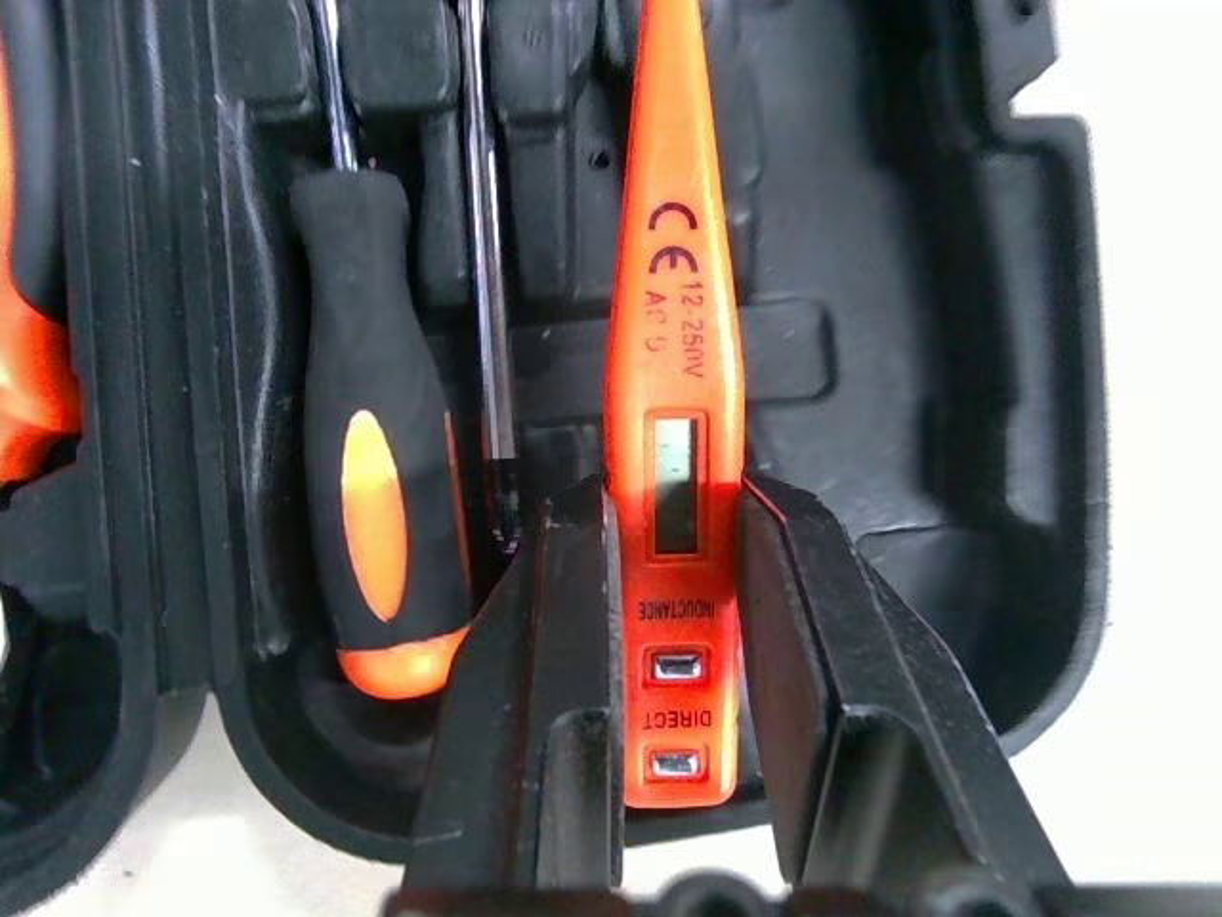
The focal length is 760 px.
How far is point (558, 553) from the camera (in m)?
0.078
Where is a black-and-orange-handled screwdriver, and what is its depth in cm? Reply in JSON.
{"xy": [380, 516], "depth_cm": 11.3}
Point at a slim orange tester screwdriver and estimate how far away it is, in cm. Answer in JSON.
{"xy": [665, 342], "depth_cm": 9.0}
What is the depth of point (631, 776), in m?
0.101
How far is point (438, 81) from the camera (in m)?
0.121
